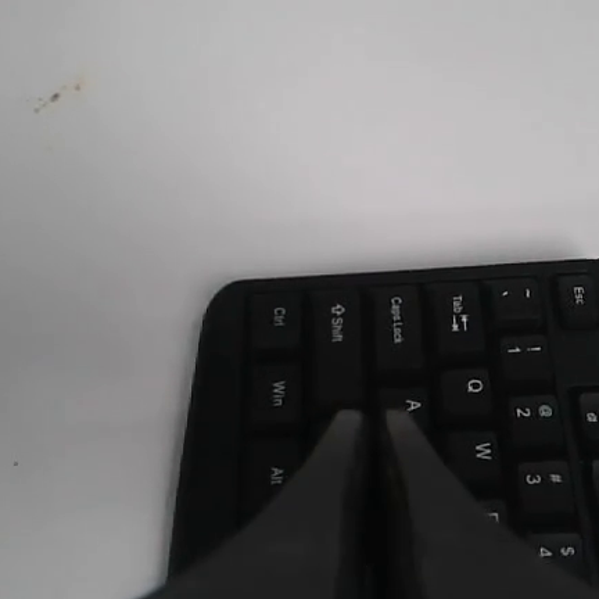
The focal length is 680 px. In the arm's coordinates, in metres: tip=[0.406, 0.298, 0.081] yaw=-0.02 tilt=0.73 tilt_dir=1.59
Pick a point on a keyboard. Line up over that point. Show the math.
Keyboard: at (520, 366)
Spot straight below the gripper: (372, 529)
Offset right in the picture ≈ 0.044 m
Offset up in the picture ≈ 0.046 m
Picture right, in the arm's axes = (cos(yaw), sin(yaw)) = (cos(-0.02), sin(-0.02)) = (1.000, -0.020)
Picture up, in the arm's axes = (-sin(yaw), cos(yaw)) = (0.020, 1.000)
Move = offset right × picture right + offset up × picture up = 0.044 × (1.000, -0.020) + 0.046 × (0.020, 1.000) = (0.045, 0.045) m
New position = tip + move = (0.406, 0.298) + (0.045, 0.045) = (0.451, 0.343) m
Length of the move = √(0.045² + 0.045²) = 0.064 m
Lined up before moving (within 0.02 m)? 0.064 ≥ 0.02, so no
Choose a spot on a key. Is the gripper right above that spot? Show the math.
Key: at (334, 308)
Spot straight below the gripper: (372, 529)
Offset right in the picture ≈ -0.012 m
Offset up in the picture ≈ 0.065 m
Picture right, in the arm's axes = (cos(yaw), sin(yaw)) = (cos(-0.02), sin(-0.02)) = (1.000, -0.020)
Picture up, in the arm's axes = (-sin(yaw), cos(yaw)) = (0.020, 1.000)
Move = offset right × picture right + offset up × picture up = -0.012 × (1.000, -0.020) + 0.065 × (0.020, 1.000) = (-0.011, 0.065) m
New position = tip + move = (0.406, 0.298) + (-0.011, 0.065) = (0.395, 0.363) m
Length of the move = √((-0.011)² + 0.065²) = 0.066 m
Lined up (within 0.02 m)? 0.066 ≥ 0.02, so no
